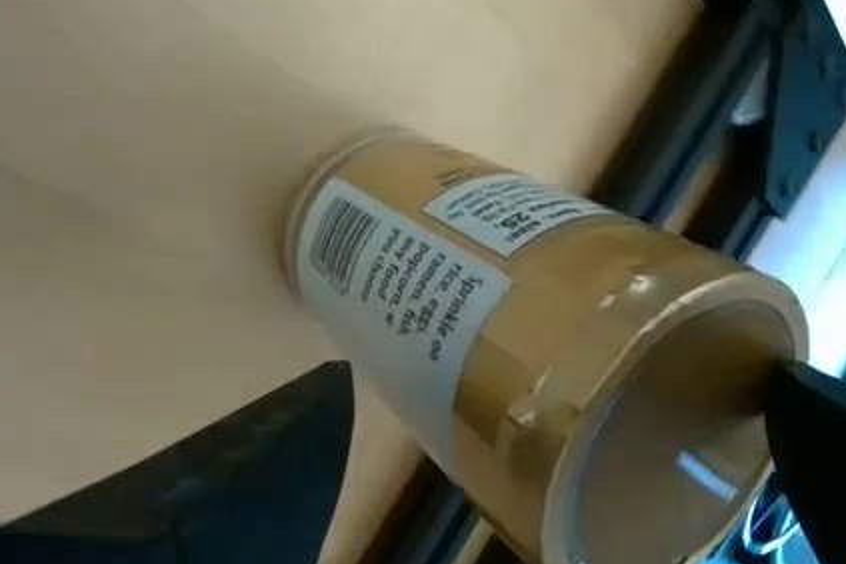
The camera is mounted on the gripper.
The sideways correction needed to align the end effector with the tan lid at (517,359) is 0.7cm to the left.
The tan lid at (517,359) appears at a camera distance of 9.6cm.
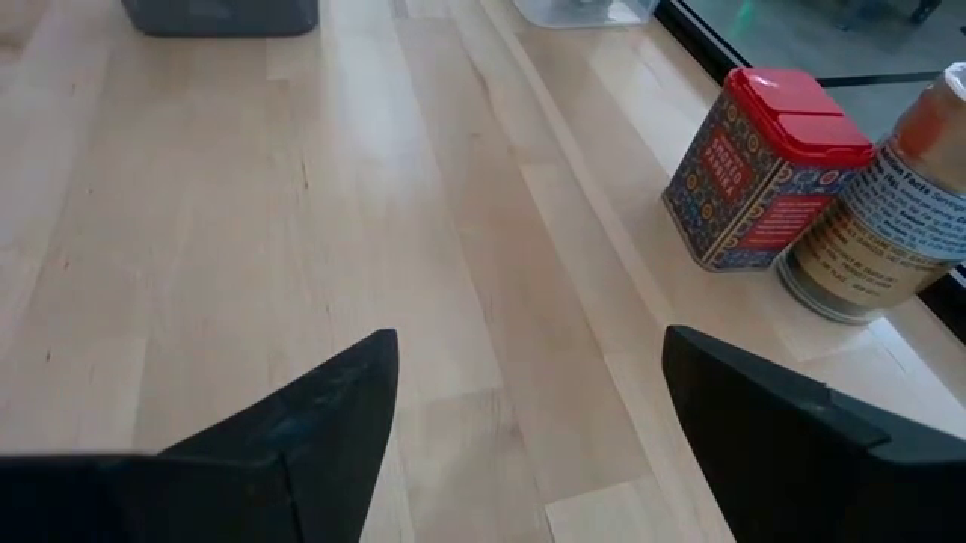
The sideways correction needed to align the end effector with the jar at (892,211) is 15.9cm to the right.
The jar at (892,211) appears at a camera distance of 20.2cm.
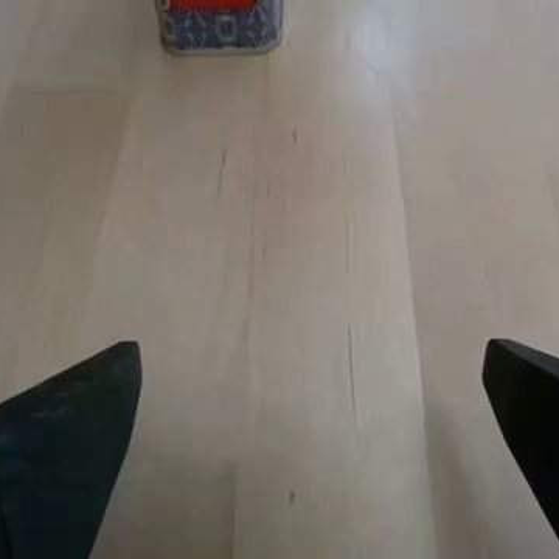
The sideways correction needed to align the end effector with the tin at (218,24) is 2.9cm to the left.
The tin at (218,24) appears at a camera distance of 18.5cm.
